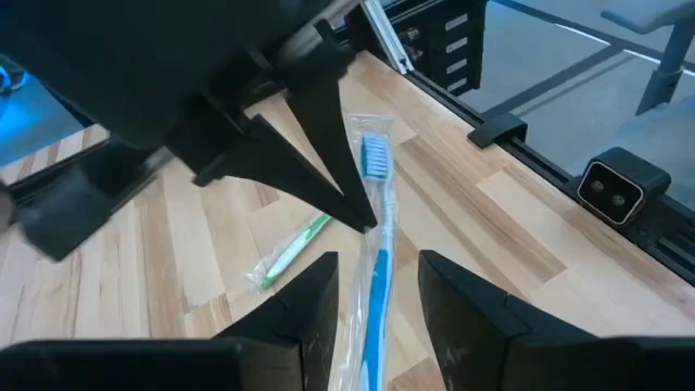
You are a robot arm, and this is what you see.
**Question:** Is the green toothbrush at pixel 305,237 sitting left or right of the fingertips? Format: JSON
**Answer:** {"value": "left"}

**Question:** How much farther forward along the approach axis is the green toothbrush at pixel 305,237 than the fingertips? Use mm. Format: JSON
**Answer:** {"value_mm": 225}

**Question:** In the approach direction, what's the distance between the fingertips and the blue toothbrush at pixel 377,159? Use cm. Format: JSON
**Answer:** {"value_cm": 7.9}

